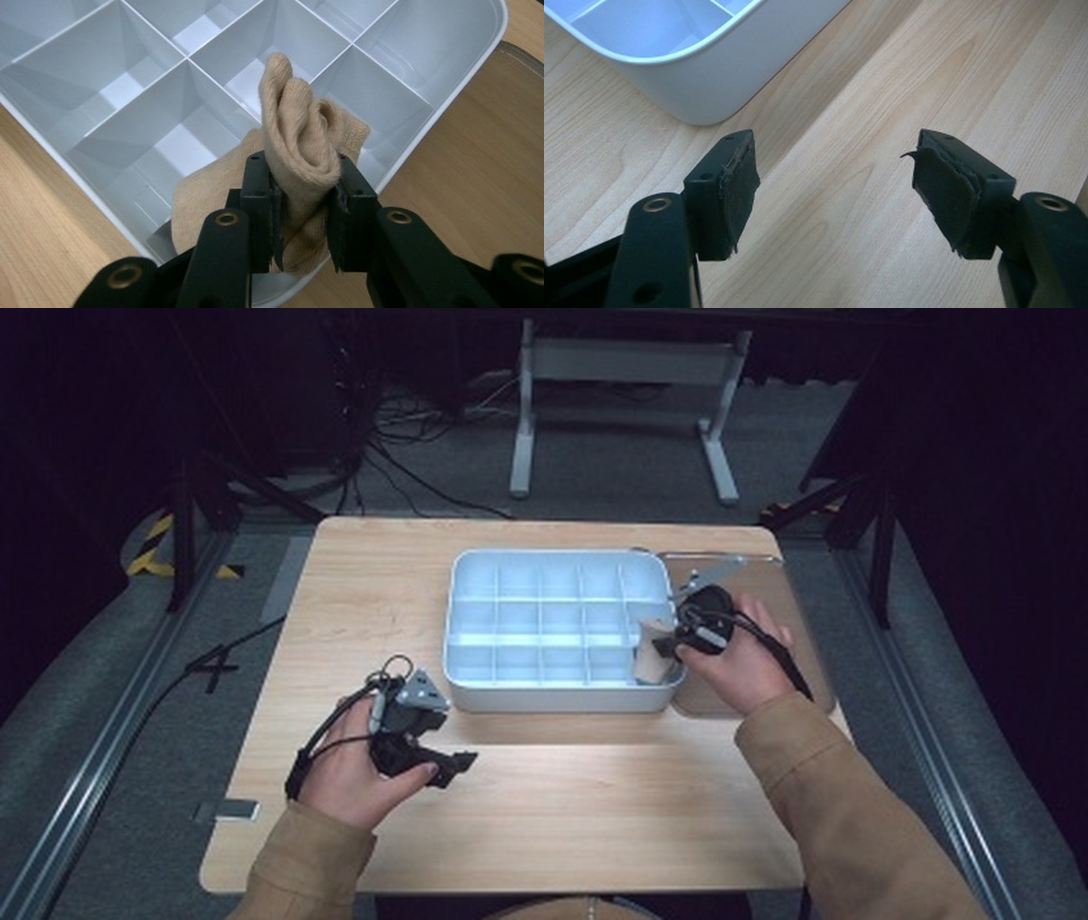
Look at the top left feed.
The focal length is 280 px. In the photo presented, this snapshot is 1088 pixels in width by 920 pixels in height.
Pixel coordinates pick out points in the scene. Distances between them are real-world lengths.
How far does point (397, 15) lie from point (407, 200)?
0.14 m

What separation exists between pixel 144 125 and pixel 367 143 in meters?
0.15

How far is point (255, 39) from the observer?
20.4 centimetres

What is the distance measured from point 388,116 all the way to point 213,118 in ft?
0.41

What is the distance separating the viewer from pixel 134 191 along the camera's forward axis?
7.02 inches

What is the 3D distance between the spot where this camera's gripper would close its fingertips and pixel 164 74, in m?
0.09

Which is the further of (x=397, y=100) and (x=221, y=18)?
(x=221, y=18)

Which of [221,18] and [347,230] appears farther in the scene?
[221,18]

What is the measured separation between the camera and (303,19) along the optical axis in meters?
0.19

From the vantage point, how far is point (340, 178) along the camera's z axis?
0.263 feet

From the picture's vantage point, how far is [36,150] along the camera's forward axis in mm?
195

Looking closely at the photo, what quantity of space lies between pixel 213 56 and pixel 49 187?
0.14 metres

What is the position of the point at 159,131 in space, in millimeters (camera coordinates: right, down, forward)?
(-77, -15, 191)

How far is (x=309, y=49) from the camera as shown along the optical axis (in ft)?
0.66

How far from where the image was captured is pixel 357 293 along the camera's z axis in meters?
0.18

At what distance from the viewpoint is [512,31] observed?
0.825 ft

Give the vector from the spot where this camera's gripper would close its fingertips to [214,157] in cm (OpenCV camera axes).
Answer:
(-4.9, -0.4, 8.7)

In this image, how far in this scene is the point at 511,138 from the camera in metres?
0.22

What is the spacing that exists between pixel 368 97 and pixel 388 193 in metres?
0.07

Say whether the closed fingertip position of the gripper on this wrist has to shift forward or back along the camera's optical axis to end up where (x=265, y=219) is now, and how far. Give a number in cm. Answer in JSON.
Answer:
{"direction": "back", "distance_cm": 4.2}

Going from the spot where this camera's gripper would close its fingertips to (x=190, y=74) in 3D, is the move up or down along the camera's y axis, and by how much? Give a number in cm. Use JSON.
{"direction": "up", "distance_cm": 5.5}

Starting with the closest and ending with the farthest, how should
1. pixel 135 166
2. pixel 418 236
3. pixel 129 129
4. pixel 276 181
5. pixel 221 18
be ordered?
pixel 418 236 → pixel 276 181 → pixel 129 129 → pixel 135 166 → pixel 221 18

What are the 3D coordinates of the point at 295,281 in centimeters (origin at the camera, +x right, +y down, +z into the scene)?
(0.8, 4.1, 9.0)

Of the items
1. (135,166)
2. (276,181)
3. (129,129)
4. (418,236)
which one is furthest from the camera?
(135,166)

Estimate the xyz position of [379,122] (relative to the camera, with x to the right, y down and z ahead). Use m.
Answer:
(0.078, -0.023, 0.202)

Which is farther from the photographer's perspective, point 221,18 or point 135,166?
point 221,18

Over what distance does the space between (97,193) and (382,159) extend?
17.4cm
